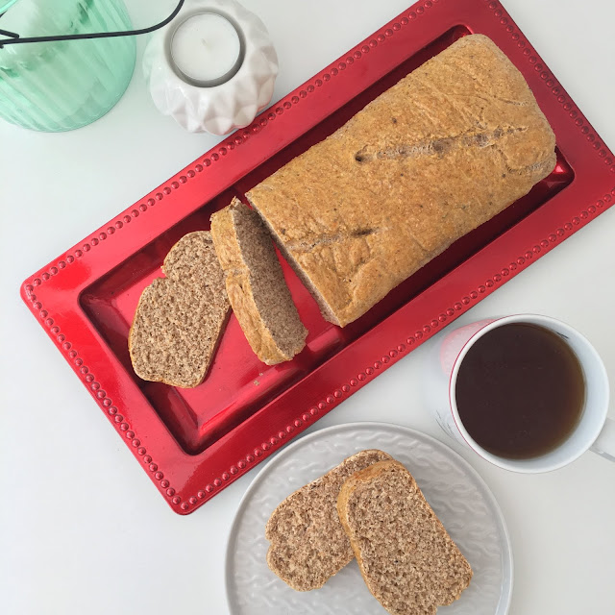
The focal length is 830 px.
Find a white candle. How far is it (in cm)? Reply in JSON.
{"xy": [207, 49], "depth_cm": 45.2}
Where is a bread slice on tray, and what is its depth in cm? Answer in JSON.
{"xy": [258, 283], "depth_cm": 46.4}
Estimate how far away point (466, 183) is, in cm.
44.5
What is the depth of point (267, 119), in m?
0.486
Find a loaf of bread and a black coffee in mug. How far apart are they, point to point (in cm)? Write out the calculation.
Loaf of bread: pixel (408, 176), depth ≈ 44.0 cm
Black coffee in mug: pixel (520, 391), depth ≈ 44.7 cm
Gap across the image ≈ 13.0 cm
Depth gap = 44.7 - 44.0 = 0.7 cm
Straight-line distance = √(gap across the image² + depth gap²) = √(13.0² + 0.7²) = 13.0 cm
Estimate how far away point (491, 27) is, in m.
0.488
